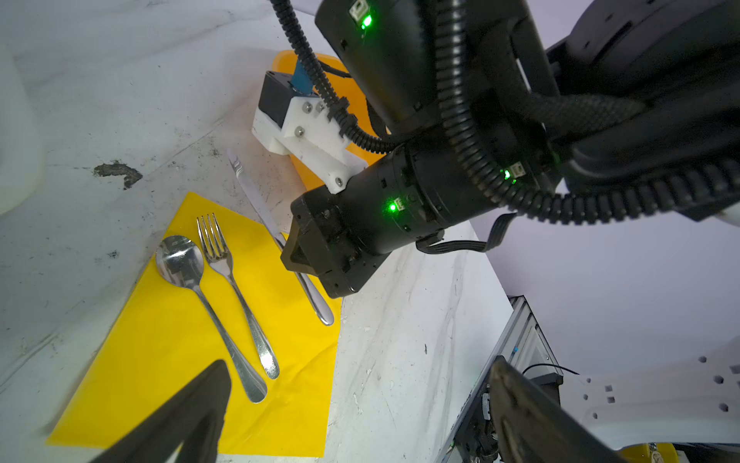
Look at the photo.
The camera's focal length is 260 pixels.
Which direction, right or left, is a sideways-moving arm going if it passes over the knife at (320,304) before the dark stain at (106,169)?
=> left
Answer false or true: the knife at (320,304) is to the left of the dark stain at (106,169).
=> false
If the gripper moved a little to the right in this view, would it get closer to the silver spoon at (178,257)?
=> no
